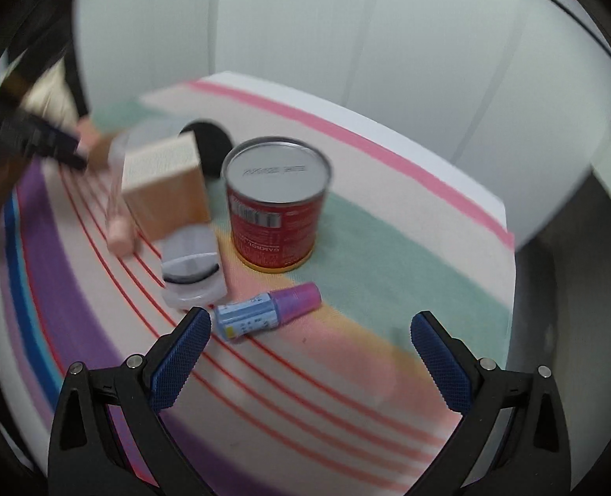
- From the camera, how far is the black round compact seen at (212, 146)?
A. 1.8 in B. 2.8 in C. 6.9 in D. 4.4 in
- C. 6.9 in
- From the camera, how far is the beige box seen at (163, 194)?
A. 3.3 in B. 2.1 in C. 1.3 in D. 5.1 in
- D. 5.1 in
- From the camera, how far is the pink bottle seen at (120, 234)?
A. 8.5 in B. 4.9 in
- B. 4.9 in
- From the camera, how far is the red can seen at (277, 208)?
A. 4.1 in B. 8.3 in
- A. 4.1 in
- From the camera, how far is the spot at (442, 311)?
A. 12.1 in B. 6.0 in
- B. 6.0 in
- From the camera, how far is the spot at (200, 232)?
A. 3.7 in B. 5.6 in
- B. 5.6 in
